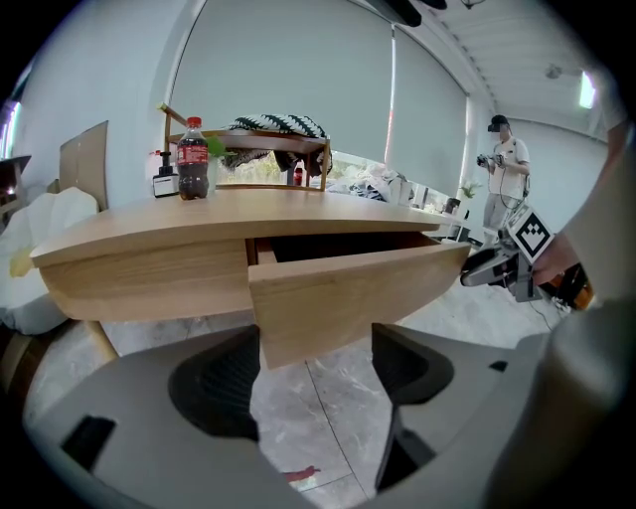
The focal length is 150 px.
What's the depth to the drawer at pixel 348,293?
Around 10.0 cm
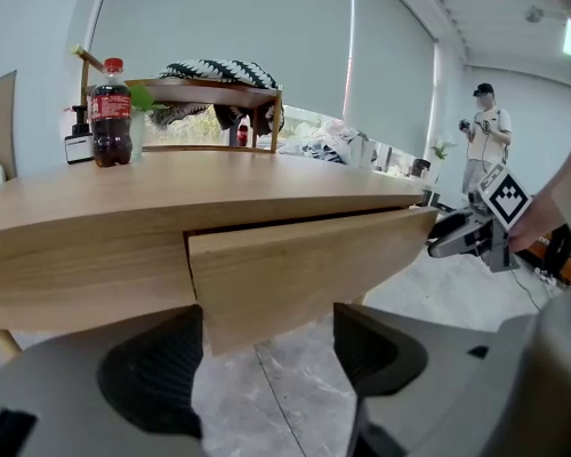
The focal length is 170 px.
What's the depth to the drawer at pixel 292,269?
Around 10.1 cm
